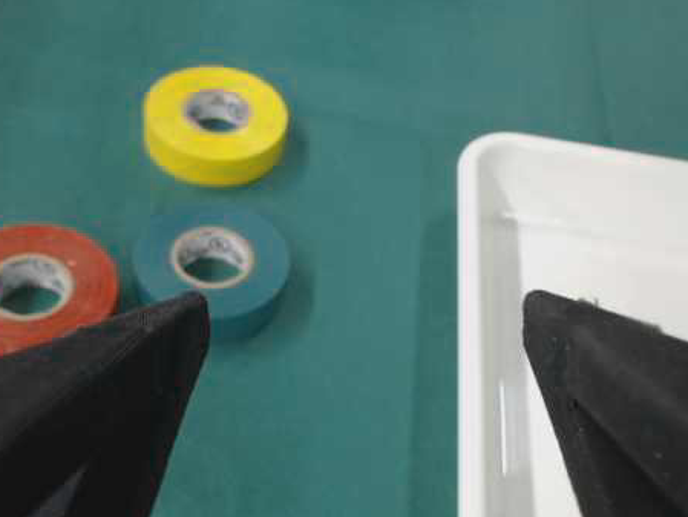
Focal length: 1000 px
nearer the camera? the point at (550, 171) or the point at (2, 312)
the point at (2, 312)

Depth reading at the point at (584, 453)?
0.13 metres

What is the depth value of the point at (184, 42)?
0.57 metres

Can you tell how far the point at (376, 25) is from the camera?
0.61 metres

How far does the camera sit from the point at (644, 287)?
0.50 metres

